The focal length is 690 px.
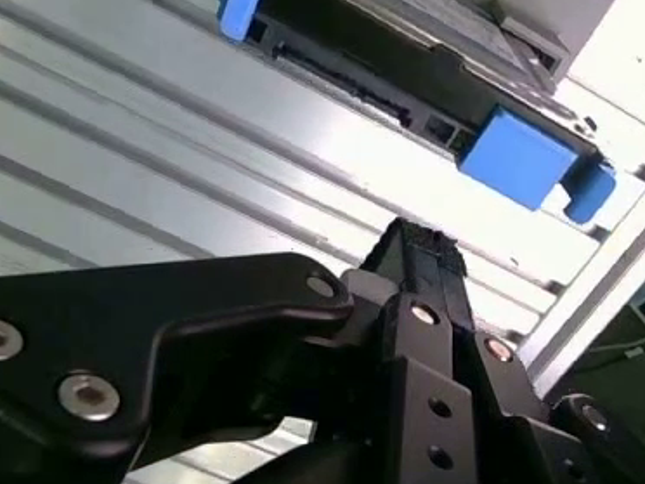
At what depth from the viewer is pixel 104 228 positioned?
39.3 centimetres

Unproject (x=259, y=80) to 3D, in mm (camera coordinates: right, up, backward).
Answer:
(-30, 78, -347)

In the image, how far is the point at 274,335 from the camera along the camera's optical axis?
0.106 m

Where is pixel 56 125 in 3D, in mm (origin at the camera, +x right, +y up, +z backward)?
(-136, 59, -368)

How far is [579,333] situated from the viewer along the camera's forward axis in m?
0.394

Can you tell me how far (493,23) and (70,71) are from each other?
20.5 centimetres

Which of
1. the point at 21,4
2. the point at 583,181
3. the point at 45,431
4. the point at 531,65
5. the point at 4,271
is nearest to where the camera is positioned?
the point at 45,431

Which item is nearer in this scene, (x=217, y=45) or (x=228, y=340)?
(x=228, y=340)

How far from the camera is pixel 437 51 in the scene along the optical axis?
0.180m

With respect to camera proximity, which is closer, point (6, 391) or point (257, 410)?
point (6, 391)

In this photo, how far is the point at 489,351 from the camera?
127 mm

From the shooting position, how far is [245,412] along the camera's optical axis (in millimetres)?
109

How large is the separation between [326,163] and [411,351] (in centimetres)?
26.1

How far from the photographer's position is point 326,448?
0.089m

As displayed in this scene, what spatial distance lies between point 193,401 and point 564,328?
337 mm

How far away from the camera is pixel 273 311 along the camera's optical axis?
10.4 centimetres

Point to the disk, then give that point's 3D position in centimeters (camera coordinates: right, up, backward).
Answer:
(375, 11), at (1.4, 5.8, -17.9)

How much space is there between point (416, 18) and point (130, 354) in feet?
0.477
